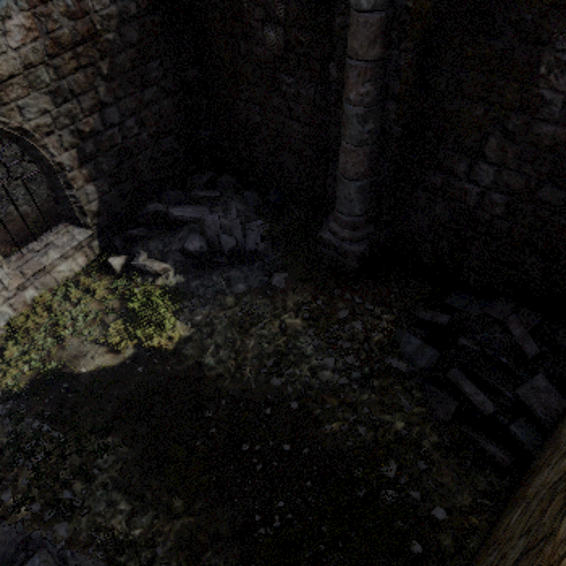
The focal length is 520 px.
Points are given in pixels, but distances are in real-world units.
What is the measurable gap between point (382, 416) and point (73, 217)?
7.26 m

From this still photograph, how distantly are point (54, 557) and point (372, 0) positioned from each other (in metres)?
8.99

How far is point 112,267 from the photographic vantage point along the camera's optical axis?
35.2ft

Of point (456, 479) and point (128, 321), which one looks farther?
point (128, 321)

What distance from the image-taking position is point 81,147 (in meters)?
9.78

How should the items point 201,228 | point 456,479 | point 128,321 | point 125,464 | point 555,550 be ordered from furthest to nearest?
point 201,228, point 128,321, point 125,464, point 456,479, point 555,550

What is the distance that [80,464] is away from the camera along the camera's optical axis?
8.32 meters

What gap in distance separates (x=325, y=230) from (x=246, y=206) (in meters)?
2.21

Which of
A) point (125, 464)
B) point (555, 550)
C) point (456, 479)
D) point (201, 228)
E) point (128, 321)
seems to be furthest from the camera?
point (201, 228)

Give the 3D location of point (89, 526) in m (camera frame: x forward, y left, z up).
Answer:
(7.71, 2.97, -3.73)

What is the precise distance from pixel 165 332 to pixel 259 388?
212cm

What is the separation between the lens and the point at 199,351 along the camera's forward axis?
9.51 m

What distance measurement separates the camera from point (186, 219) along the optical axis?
10.9 m

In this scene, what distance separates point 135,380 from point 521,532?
271 inches

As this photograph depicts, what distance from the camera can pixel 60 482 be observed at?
26.8ft

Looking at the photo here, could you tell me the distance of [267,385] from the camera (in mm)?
8967

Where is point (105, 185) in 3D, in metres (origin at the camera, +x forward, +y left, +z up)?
(10.61, 3.71, 2.02)

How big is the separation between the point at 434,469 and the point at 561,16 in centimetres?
619

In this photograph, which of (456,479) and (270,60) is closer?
(456,479)

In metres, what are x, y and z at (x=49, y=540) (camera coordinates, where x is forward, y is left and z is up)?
(7.61, 3.56, -3.92)

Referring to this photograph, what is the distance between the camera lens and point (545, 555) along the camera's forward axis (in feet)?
8.91

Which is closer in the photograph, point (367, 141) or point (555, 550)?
point (555, 550)

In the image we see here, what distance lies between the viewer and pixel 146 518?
7724 mm
